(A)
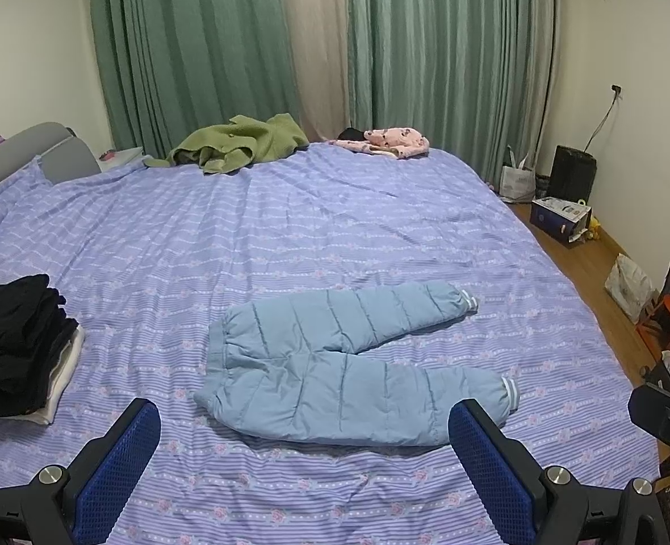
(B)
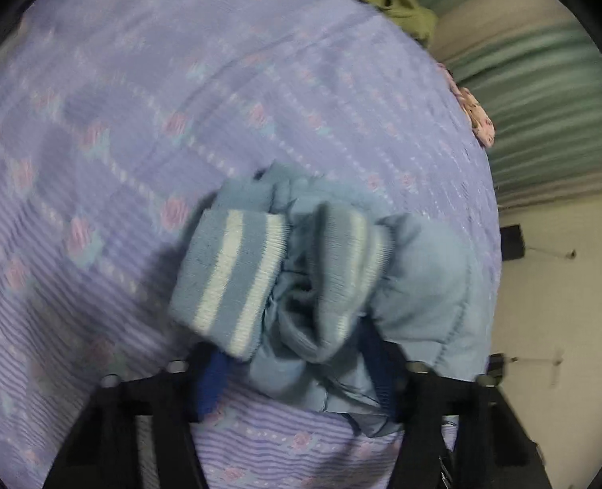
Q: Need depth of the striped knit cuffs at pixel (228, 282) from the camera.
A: About 0.09m.
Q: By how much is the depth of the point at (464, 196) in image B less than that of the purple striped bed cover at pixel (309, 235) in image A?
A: 0.46m.
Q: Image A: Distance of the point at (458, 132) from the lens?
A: About 2.27m.
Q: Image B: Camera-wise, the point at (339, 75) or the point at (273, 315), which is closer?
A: The point at (273, 315).
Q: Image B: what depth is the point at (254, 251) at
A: About 0.10m.
